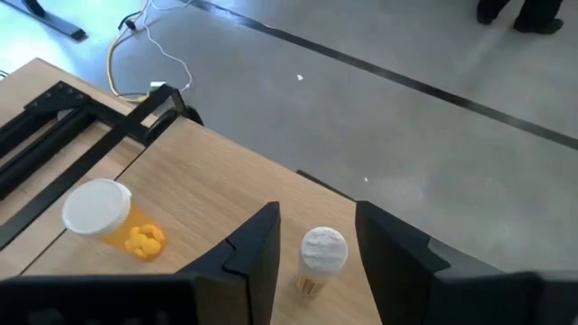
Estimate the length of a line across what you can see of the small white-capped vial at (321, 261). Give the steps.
Actual span ≈ 1.7 cm
Edge pixels: (299, 257), (343, 265)
Span in the image = √((343 − 299)² + (265 − 257)²) = 45 px
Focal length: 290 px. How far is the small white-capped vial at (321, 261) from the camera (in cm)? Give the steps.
Distance from the camera = focal length × actual span ÷ span in the image = 290 × 1.7 ÷ 45 = 11.0 cm
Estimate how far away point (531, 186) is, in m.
1.38
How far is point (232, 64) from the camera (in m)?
1.71
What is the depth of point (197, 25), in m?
1.88
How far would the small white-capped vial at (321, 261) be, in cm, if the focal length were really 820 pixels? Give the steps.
Distance from the camera = focal length × actual span ÷ span in the image = 820 × 1.7 ÷ 45 = 31.0 cm
